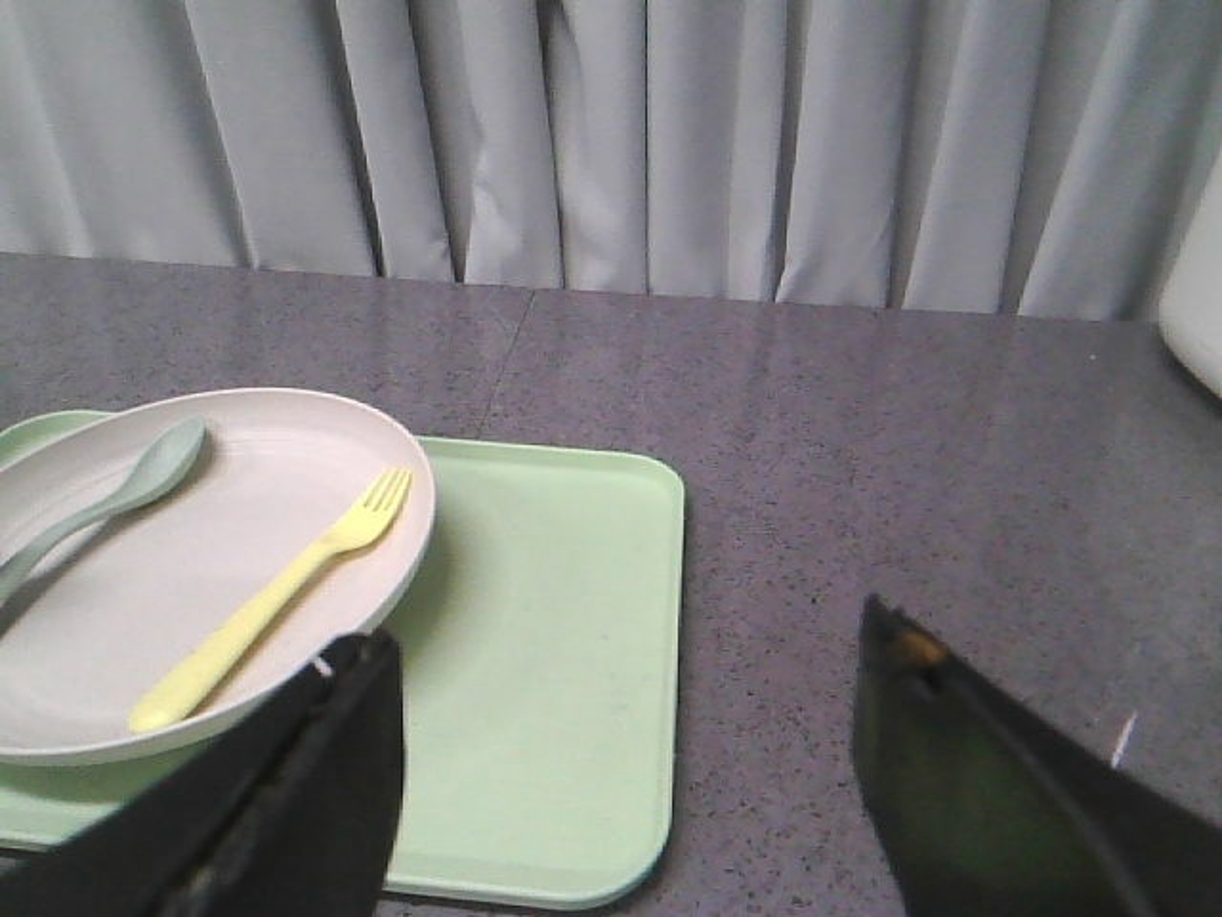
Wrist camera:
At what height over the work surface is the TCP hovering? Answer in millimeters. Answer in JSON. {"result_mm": 206}
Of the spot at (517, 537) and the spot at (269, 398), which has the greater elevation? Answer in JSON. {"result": "spot at (269, 398)"}
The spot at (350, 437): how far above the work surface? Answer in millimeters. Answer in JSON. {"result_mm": 17}
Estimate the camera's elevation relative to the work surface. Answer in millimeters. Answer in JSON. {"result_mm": 294}
